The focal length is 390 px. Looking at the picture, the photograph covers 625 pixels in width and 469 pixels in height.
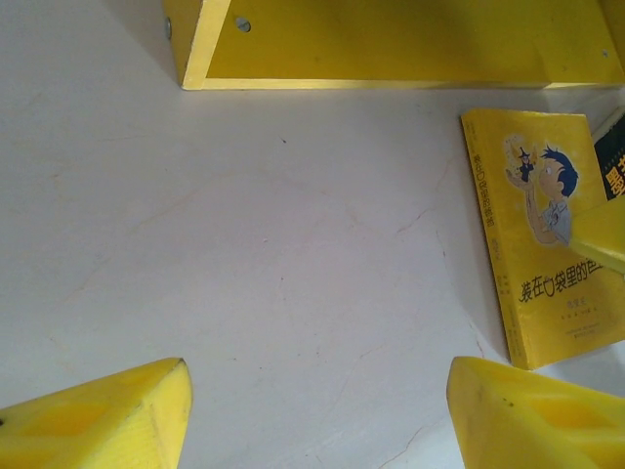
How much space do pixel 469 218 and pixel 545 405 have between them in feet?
0.83

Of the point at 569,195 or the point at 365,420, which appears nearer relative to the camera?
the point at 365,420

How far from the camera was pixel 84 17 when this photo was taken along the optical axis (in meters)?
0.21

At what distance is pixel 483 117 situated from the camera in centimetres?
31.6

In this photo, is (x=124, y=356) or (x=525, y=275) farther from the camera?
(x=525, y=275)

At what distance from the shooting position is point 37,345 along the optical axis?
17.5 cm

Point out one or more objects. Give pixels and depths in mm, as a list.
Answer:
- yellow book [542,244]: 318 mm

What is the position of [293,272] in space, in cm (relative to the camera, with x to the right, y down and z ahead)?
(-1.2, 2.3, 23.5)

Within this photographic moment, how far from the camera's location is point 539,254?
0.31m

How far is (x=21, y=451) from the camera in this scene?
0.192 ft

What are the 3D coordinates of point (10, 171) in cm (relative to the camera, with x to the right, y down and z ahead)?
(-14.5, -3.0, 18.2)

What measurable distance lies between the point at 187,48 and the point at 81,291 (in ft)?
0.44

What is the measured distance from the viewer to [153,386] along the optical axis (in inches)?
2.98

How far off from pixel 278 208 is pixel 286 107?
69 millimetres

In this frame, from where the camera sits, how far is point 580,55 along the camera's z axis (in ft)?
1.33

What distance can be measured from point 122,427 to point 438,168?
0.28 m

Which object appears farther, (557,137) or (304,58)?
(557,137)

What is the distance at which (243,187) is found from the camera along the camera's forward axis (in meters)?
0.23
